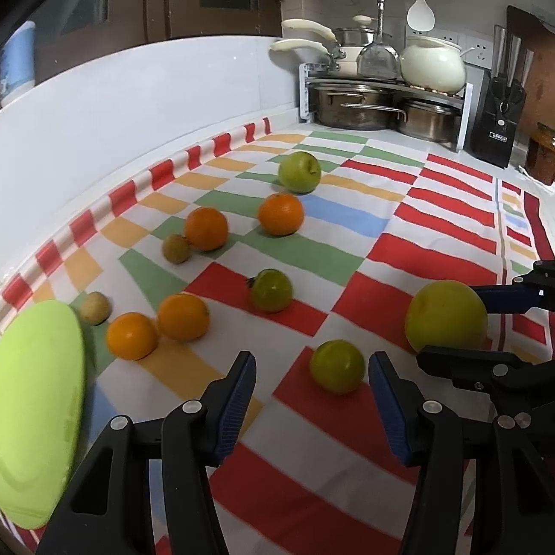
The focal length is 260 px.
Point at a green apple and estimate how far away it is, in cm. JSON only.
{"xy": [300, 170], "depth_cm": 26.4}
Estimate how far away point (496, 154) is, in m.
0.424
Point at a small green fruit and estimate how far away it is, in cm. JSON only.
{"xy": [272, 287], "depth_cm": 16.5}
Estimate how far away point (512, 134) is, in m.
0.368
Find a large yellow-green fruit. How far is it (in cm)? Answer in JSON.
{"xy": [447, 315], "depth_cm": 12.3}
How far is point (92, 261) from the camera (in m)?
0.226
